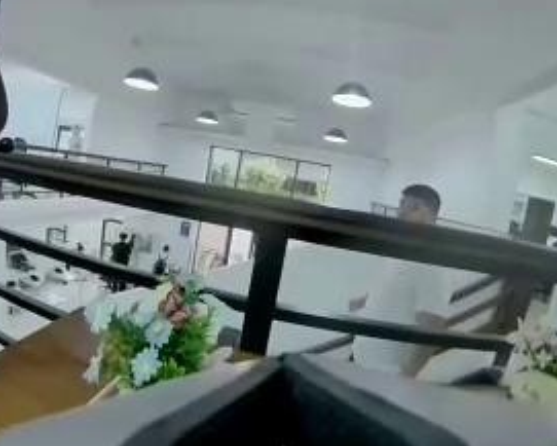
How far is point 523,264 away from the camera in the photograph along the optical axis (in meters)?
0.56

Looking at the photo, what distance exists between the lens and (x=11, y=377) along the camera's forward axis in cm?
31.8

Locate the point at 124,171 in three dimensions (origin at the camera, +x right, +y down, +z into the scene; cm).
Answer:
(-34.4, -11.3, 64.0)

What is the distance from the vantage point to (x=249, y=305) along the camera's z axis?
0.62 m

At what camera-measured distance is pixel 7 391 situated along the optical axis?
291mm

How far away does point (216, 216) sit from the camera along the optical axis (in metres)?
0.61

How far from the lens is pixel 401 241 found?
571mm

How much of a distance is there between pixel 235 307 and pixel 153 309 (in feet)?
1.14

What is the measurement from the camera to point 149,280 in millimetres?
660

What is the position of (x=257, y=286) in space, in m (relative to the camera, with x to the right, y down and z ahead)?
(-0.041, 0.129, 0.620)

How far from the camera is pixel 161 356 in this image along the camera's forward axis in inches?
10.84

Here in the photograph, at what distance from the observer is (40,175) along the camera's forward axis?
2.115 ft

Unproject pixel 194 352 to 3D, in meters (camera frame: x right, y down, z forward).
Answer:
(-0.085, 0.133, 0.299)
